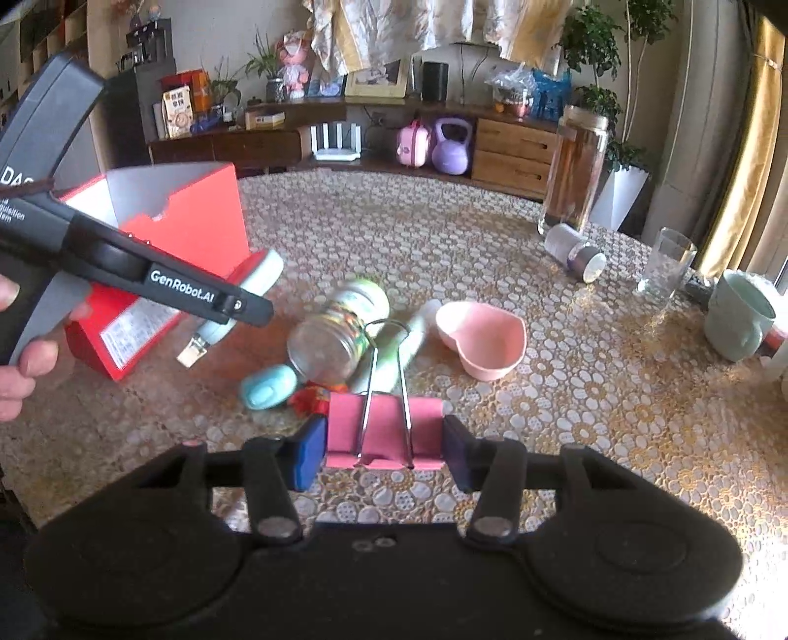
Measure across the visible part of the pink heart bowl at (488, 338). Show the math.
Actual size ~ 5.4 cm
Edge pixels: (457, 353), (510, 313)
Size in pixels = sqrt((510 - 457)**2 + (353 - 313)**2) = 66 px
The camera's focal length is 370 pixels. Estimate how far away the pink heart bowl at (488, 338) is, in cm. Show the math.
Depth = focal length * actual size / size in pixels = 370 * 5.4 / 66 = 30.3 cm
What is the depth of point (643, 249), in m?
0.444
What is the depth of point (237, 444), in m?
0.215
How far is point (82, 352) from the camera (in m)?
0.235
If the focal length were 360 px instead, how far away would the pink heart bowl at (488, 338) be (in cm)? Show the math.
Depth = focal length * actual size / size in pixels = 360 * 5.4 / 66 = 29.5 cm
